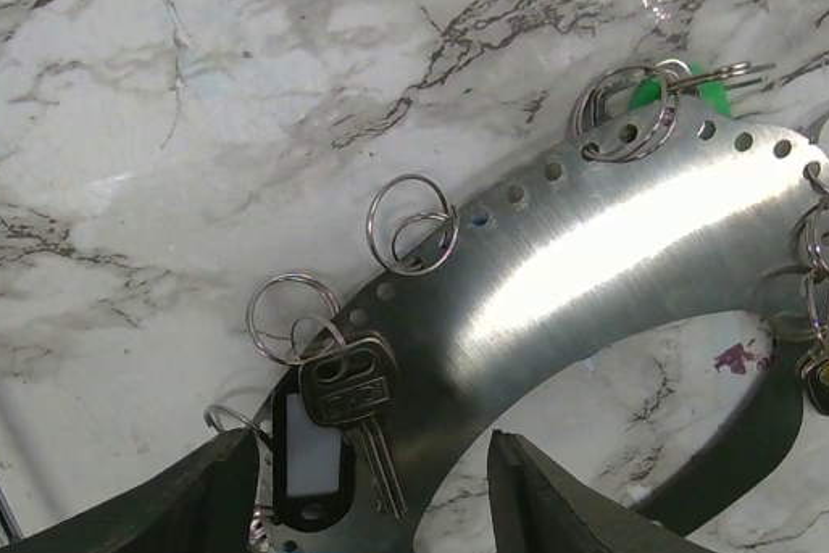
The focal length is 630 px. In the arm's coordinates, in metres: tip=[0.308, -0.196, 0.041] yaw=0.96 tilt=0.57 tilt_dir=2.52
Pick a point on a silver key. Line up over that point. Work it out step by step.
Silver key: pixel (347, 389)
Spot straight below the gripper: (374, 418)
Error right in the image ≈ -0.006 m
Error up in the image ≈ 0.009 m
Image right, in the arm's axes = (cos(yaw), sin(yaw)) = (cos(0.96), sin(0.96)) = (0.574, 0.819)
Image up, in the arm's axes = (-sin(yaw), cos(yaw)) = (-0.819, 0.574)
Move = error right · image right + error up · image up = -0.006 · (0.574, 0.819) + 0.009 · (-0.819, 0.574) = (-0.011, 0.000) m
New position = tip + move = (0.308, -0.196) + (-0.011, 0.000) = (0.297, -0.196) m
Length of the move = √((-0.011)² + 0.000²) = 0.011 m
Already lined up (within 0.02 m)? 0.011 < 0.02, so yes
